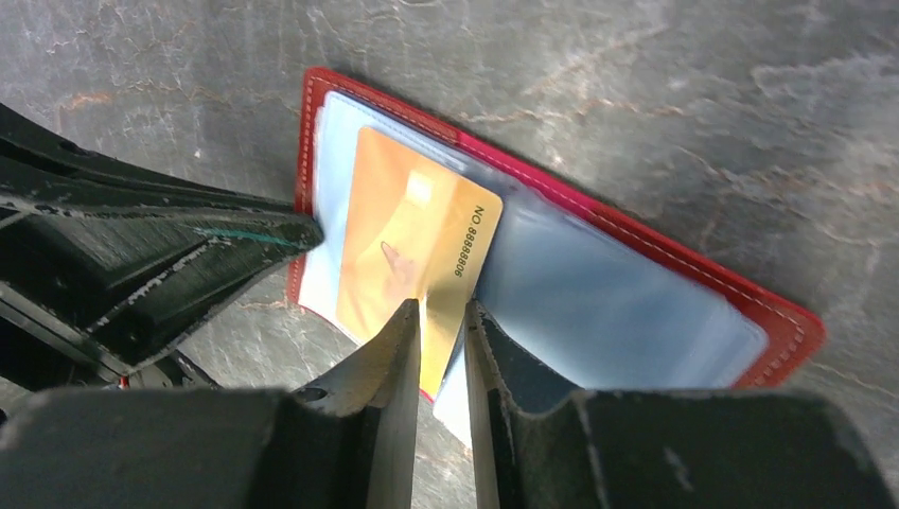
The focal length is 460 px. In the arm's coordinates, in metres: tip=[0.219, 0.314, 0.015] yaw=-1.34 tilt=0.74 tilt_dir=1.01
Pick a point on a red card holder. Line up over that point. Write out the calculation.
Red card holder: at (794, 328)
Where the gripper would land: (447, 304)
Gap right in the picture ~ 0.091 m
Gap up in the picture ~ 0.018 m, ignoring height (the point only appears below the landing spot because of the viewpoint)
Picture right, in the arm's axes = (cos(yaw), sin(yaw)) = (cos(-1.34), sin(-1.34)) = (0.229, -0.973)
Picture up, in the arm's axes = (-sin(yaw), cos(yaw)) = (0.973, 0.229)
Move = gap right * picture right + gap up * picture up = 0.091 * (0.229, -0.973) + 0.018 * (0.973, 0.229) = (0.038, -0.084) m
Goal = tip + move = (0.219, 0.314) + (0.038, -0.084) = (0.257, 0.230) m
Distance to move = sqrt(0.038**2 + (-0.084)**2) = 0.092 m
Lined up before the move (within 0.02 m)? 0.092 >= 0.02, so no
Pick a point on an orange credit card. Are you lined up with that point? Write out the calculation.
Orange credit card: at (422, 216)
Where the gripper would land: (447, 304)
Gap right in the picture ~ -0.009 m
Gap up in the picture ~ 0.029 m
Picture right, in the arm's axes = (cos(yaw), sin(yaw)) = (cos(-1.34), sin(-1.34)) = (0.229, -0.973)
Picture up, in the arm's axes = (-sin(yaw), cos(yaw)) = (0.973, 0.229)
Move = gap right * picture right + gap up * picture up = -0.009 * (0.229, -0.973) + 0.029 * (0.973, 0.229) = (0.026, 0.015) m
Goal = tip + move = (0.219, 0.314) + (0.026, 0.015) = (0.245, 0.329) m
Distance to move = sqrt(0.026**2 + 0.015**2) = 0.030 m
Lined up (within 0.02 m)? 0.030 >= 0.02, so no
